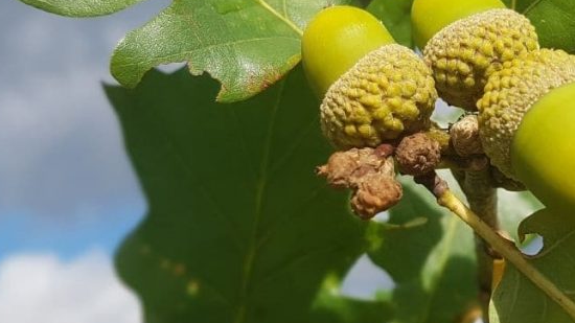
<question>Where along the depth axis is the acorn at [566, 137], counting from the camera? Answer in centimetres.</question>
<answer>Approx. 16.5 centimetres.</answer>
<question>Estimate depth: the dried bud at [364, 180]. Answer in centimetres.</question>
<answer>Approx. 17.7 centimetres.</answer>
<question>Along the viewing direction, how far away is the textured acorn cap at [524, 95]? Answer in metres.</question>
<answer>Approx. 0.175 metres.</answer>
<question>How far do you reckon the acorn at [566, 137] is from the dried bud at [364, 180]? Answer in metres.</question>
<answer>Approx. 0.027 metres.</answer>
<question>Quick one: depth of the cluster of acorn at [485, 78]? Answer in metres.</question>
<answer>Approx. 0.184 metres.</answer>
